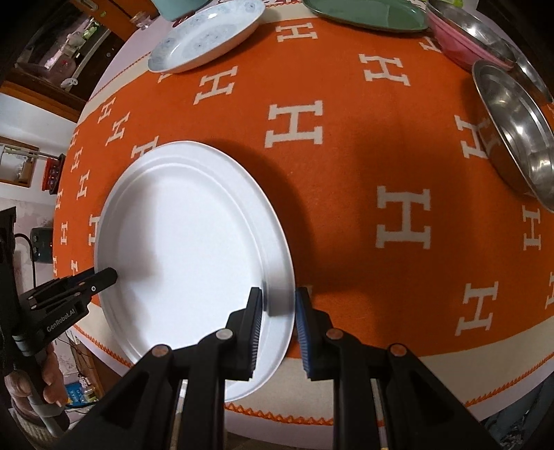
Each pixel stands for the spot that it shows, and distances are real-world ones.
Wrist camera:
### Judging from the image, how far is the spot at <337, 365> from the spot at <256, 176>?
13.7 cm

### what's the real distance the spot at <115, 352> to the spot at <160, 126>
30.0 cm

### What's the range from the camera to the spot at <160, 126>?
18.8 cm

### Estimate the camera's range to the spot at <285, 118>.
15.4 cm

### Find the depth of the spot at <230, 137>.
16.5 cm

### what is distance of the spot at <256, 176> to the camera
15.7 cm

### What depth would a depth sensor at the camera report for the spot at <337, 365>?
6.5 cm

